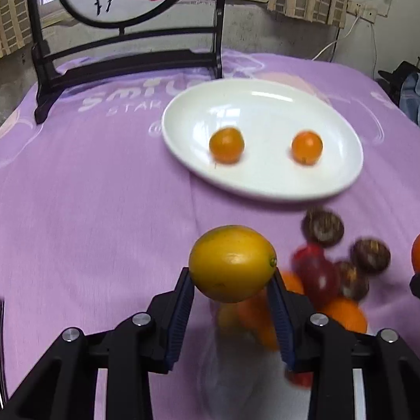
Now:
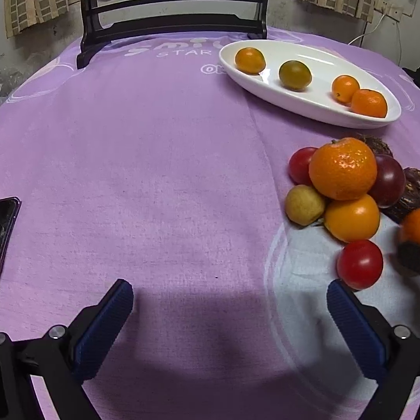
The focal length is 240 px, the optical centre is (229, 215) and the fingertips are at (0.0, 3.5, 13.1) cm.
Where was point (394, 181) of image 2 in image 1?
[326, 286]
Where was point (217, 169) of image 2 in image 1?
[156, 276]
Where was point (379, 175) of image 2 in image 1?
[312, 283]
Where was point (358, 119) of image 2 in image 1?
[303, 199]
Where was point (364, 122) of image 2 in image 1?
[313, 196]
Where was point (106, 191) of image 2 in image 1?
[68, 300]
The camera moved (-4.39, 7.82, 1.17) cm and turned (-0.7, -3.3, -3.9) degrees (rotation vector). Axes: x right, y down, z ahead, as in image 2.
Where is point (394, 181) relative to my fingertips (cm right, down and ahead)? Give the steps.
Same point in image 1: (326, 286)
Lens distortion: too large to triangulate
Estimated depth ≈ 13.5 cm
Right of the camera ≈ 11.3 cm
Down from the camera ≈ -2.3 cm
From the fingertips = (right, down, depth) − fingertips = (11.3, -2.3, 13.5) − (0.0, 3.5, 13.1) = (11.3, -5.8, 0.4) cm
If I closed now, would that point be between the fingertips? no
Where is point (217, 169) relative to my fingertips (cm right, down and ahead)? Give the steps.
Same point in image 1: (156, 276)
Lens distortion: small
Corrected for the turn = (156, 276) rotated by (0.7, 3.3, 3.9) degrees = (167, 267)
Parallax in y = 267 − 169 = 98 px
Pixels from centre = 267 − 215 = 52 px
Depth = (focal length × move down − pixels from centre × move ahead) / parallax = (240 × 7.82 − 52 × 1.17) / 98 = (1876.8 − 60.84) / 98 = 1815.96 / 98 = 18.5 cm
Right of the camera = (x − centre x) × depth / focal length = (217 − 229) × 18.5 / 240 = -0.9 cm
Down from the camera = (y − centre y) × depth / focal length = (169 − 215) × 18.5 / 240 = -3.5 cm
From the fingertips = (right, down, depth) − fingertips = (-0.9, -3.5, 18.5) − (0.0, 3.5, 13.1) = (-0.9, -7.0, 5.4) cm
If I closed now, would that point be between the fingertips? no
